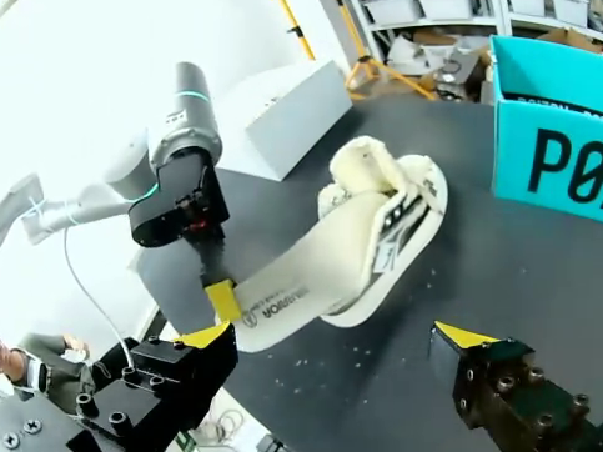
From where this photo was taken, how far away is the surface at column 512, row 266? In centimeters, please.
The depth is 23.2 cm.
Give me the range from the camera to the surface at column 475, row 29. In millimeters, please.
It's roughly 1375 mm from the lens.
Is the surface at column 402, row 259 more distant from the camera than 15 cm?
Yes.
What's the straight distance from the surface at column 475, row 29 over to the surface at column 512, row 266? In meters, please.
I'd say 2.361 m.
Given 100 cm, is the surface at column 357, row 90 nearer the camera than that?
No.
